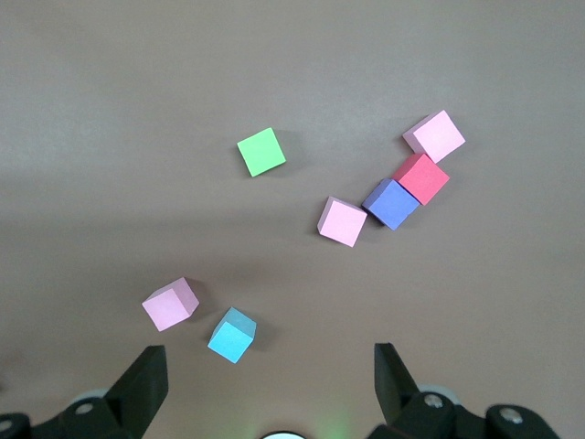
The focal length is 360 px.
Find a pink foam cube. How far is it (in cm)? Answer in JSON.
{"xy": [342, 219], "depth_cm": 57.3}
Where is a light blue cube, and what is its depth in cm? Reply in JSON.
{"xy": [234, 333], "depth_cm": 60.9}
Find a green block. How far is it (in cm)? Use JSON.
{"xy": [260, 150], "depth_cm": 56.6}
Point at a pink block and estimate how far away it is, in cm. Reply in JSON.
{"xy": [435, 136], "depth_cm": 55.6}
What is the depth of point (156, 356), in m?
0.138
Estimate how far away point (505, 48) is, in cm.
58.1
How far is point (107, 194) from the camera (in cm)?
63.5
